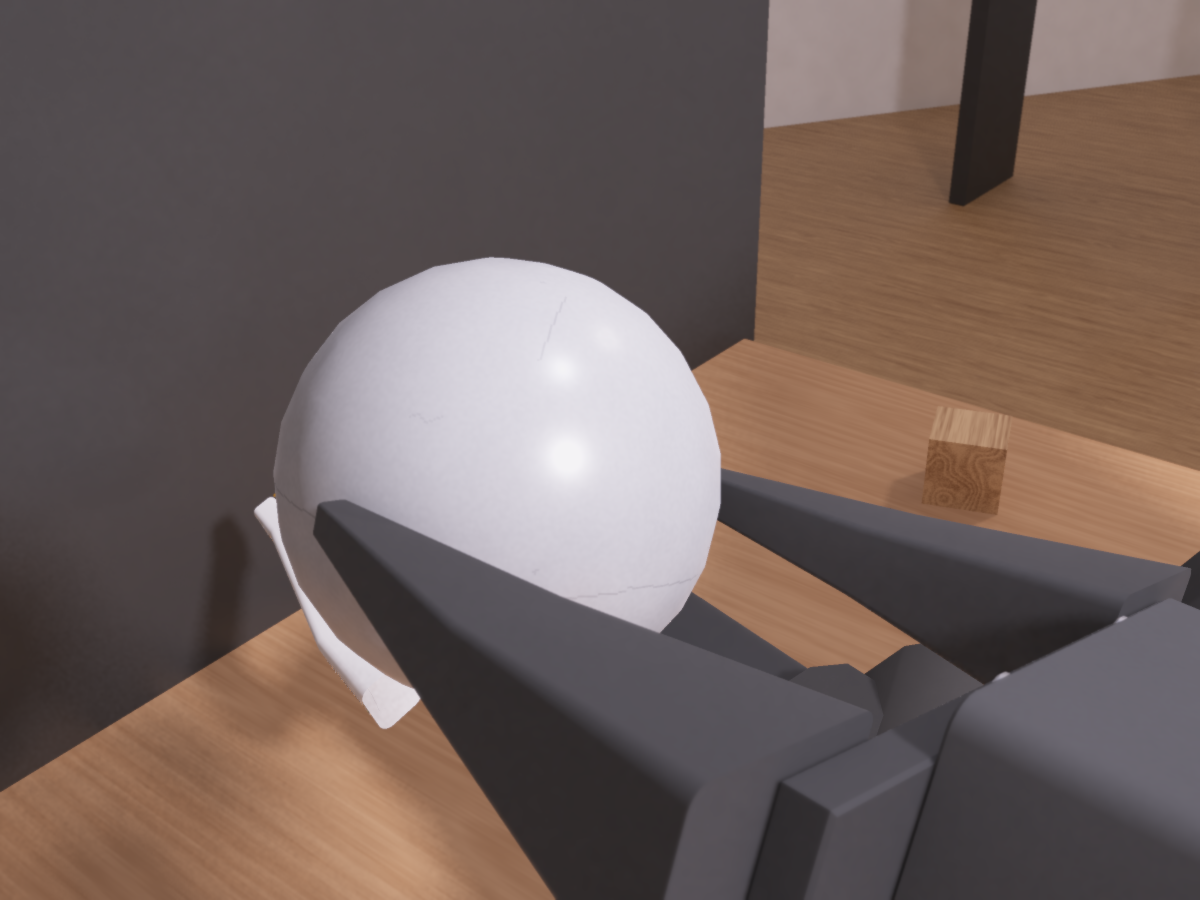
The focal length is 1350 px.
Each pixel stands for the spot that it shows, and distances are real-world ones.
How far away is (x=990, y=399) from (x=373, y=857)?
78.50 inches

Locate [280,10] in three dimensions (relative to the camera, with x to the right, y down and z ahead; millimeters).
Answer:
(-121, -167, 510)

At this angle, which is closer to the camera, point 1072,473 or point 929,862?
point 929,862

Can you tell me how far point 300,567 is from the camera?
18.8 cm

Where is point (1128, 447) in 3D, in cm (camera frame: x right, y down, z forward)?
(84.8, -0.4, 215.9)

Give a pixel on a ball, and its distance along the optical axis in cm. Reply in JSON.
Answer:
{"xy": [506, 441], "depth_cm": 17.1}

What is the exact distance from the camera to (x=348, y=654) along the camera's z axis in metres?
0.447

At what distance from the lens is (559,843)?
0.394ft

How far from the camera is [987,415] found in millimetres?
690

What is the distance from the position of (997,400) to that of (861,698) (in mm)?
2053

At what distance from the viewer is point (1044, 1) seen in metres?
3.937

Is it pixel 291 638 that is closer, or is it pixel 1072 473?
pixel 291 638

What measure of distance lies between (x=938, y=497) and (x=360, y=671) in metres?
0.352

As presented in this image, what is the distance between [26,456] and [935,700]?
0.326 metres

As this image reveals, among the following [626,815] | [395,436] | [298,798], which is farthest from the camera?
[298,798]

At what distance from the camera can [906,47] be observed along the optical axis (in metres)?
3.844

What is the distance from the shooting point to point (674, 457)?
0.599 feet

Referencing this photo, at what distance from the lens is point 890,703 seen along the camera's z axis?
35.3 cm
